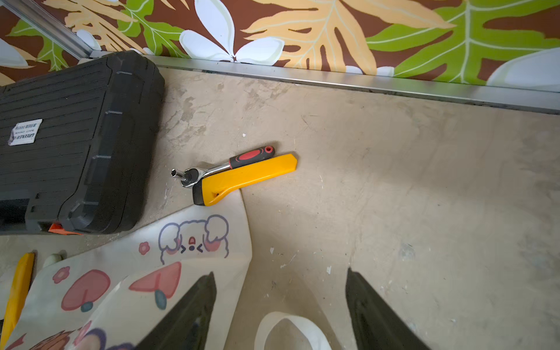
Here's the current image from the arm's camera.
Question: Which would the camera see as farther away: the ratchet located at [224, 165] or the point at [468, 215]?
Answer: the ratchet located at [224, 165]

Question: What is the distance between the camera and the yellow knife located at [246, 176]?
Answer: around 27.2 cm

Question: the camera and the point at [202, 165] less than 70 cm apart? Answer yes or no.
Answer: yes

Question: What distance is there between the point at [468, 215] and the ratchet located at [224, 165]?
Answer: around 29.7 cm

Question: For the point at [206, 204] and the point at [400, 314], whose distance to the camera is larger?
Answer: the point at [206, 204]

